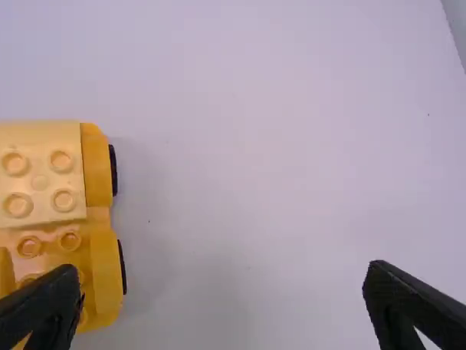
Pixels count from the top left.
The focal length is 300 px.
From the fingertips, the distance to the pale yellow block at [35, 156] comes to 8.8 cm.
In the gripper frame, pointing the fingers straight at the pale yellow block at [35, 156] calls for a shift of 7.5 cm left and 2.6 cm up.
